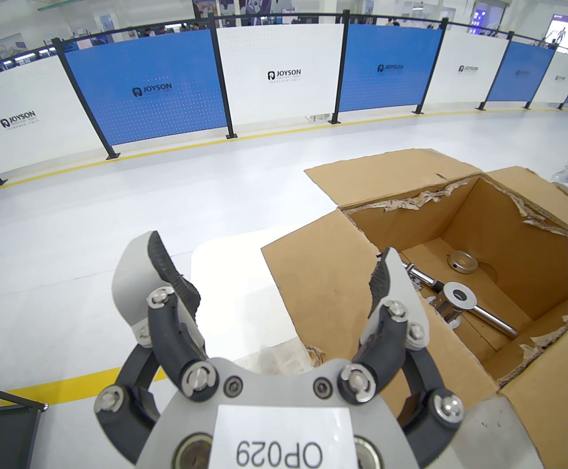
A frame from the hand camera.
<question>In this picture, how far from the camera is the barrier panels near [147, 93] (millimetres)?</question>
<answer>2133 millimetres</answer>
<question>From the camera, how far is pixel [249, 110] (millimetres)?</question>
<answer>2523 millimetres</answer>
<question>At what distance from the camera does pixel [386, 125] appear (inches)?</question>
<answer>112.7 inches</answer>
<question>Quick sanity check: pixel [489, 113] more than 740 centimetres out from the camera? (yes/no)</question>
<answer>No</answer>
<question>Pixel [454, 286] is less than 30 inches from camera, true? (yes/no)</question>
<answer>Yes</answer>
